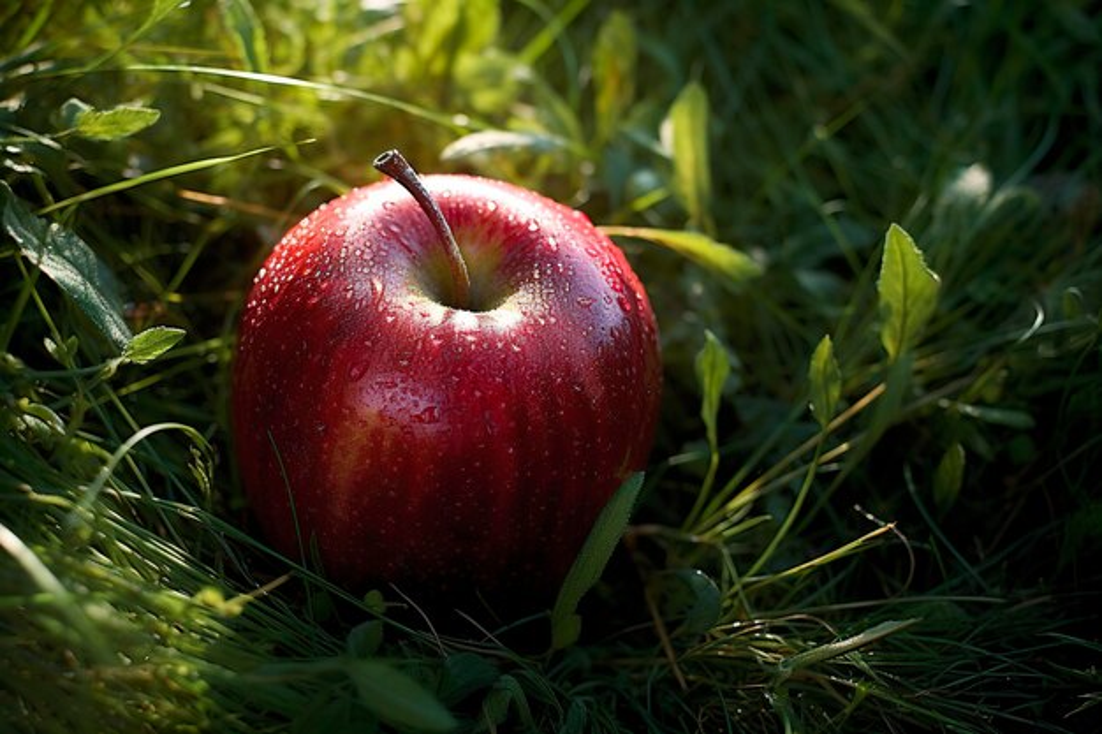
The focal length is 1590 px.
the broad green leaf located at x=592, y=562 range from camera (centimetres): 28
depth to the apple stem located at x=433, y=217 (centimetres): 29
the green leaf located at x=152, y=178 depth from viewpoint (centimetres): 29
